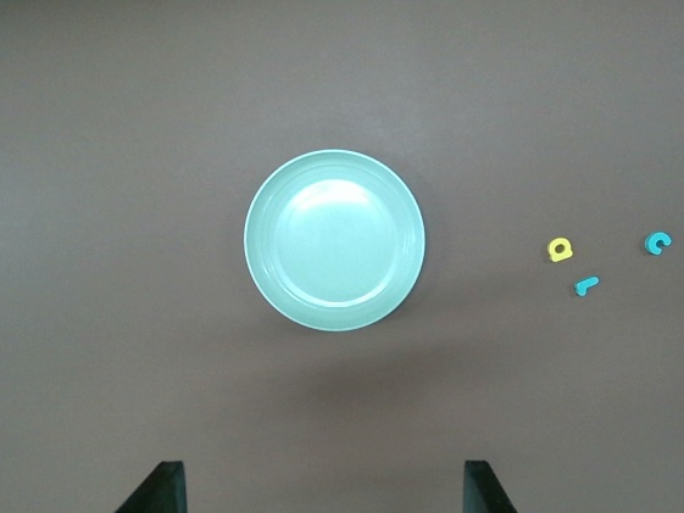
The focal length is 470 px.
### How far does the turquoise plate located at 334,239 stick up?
About 0.8 inches

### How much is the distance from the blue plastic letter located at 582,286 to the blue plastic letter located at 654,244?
About 3.6 inches

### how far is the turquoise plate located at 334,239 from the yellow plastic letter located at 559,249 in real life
About 10.0 inches

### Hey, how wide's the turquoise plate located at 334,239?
About 7.7 inches

